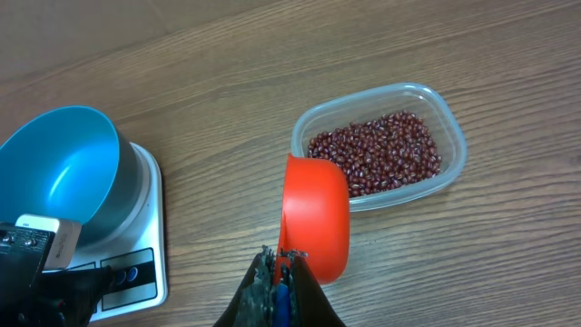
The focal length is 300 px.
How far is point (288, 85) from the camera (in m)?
0.42
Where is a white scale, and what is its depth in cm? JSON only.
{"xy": [130, 250], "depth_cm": 34.1}
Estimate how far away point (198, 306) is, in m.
0.32
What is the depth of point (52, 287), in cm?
24.9
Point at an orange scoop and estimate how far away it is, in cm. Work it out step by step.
Position in the image: (315, 194)
Edge pixels: (281, 216), (348, 222)
Apparent size = sqrt((348 - 281)^2 + (222 - 216)^2) = 67 px
Physical size: about 2.9 cm
Depth = focal length * physical size / apparent size = 300 * 2.9 / 67 = 13.0 cm
